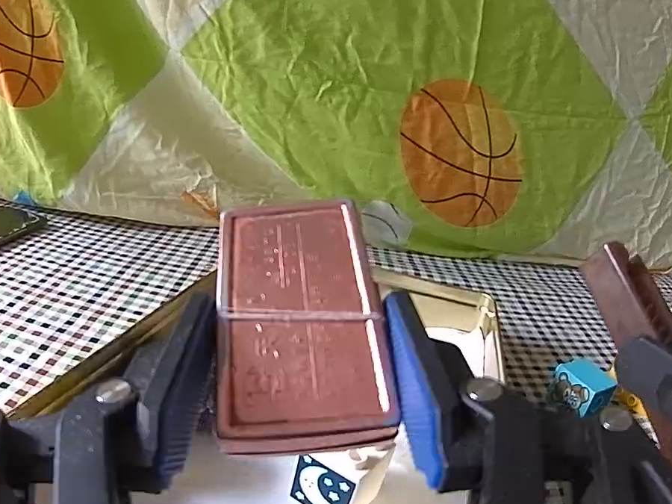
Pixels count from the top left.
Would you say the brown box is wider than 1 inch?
Yes.
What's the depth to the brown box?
4 inches.
